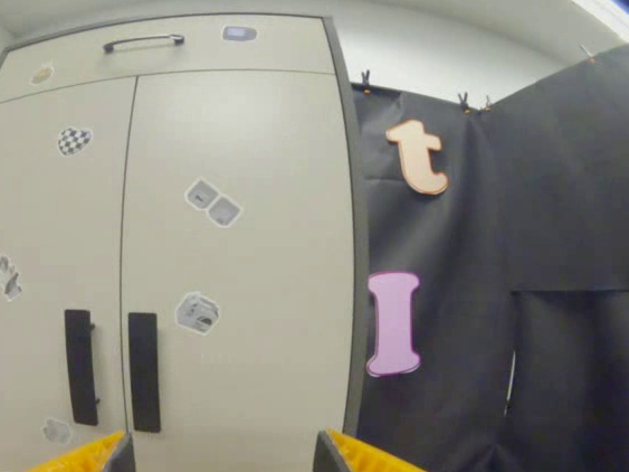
**Question:** Depth-wise, the point at x=470, y=357 or the point at x=120, y=160: which comes first?
**Answer:** The point at x=120, y=160.

**Question:** Depth-wise, the point at x=112, y=196 or the point at x=374, y=77: which comes first?
**Answer:** The point at x=112, y=196.

**Question:** Depth-wise, the point at x=441, y=375 or the point at x=37, y=211: which comes first?
**Answer:** The point at x=37, y=211.

**Question:** depth of the point at x=374, y=323
A rough figure will do.
**Answer:** About 91 centimetres.

